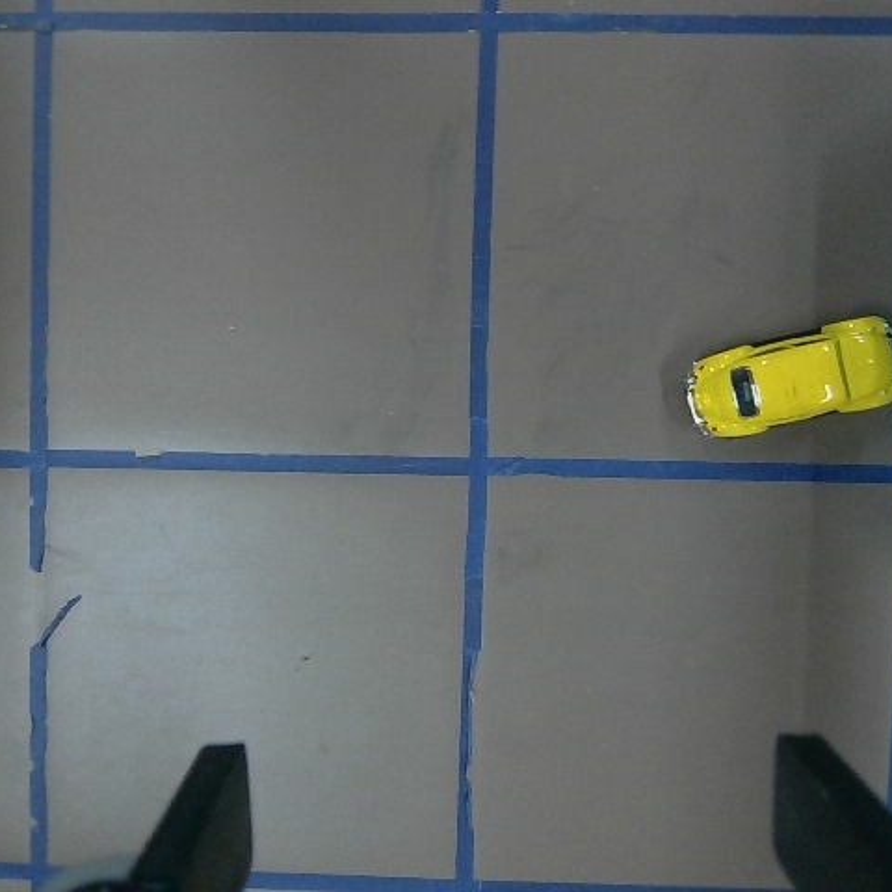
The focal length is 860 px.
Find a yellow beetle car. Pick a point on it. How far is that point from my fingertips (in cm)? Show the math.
Where the fingertips would meet: at (508, 763), depth ≈ 16.0 cm
Yellow beetle car: at (840, 367), depth ≈ 43.6 cm
Ahead = object depth - fingertip depth = 43.6 - 16.0 = 27.6 cm
Right of the fingertips ≈ 18.8 cm
Down from the fingertips ≈ -9.7 cm
Straight-line distance = √(ahead² + right² + down²) = √(27.6² + 18.8² + (-9.7)²) = 34.8 cm
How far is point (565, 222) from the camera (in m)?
0.466
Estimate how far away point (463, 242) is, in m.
0.468
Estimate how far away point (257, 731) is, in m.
0.487
